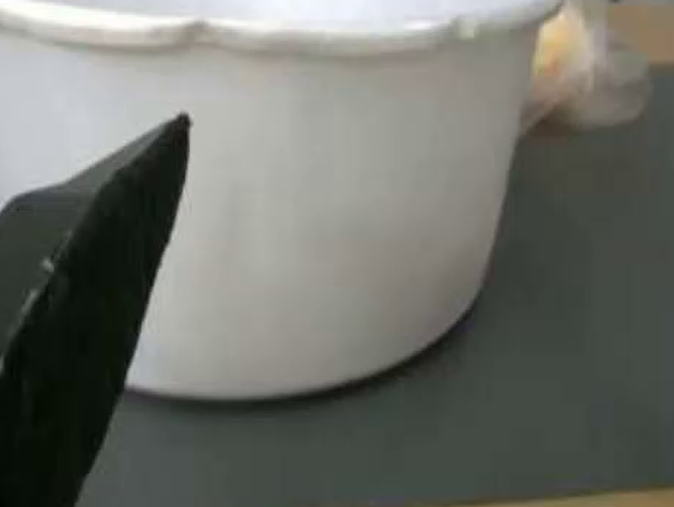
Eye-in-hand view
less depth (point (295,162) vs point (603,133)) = point (295,162)
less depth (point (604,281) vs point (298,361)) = point (298,361)
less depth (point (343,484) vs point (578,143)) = point (343,484)
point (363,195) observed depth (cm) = 19.0
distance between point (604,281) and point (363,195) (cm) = 14.1
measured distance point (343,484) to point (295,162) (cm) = 6.8
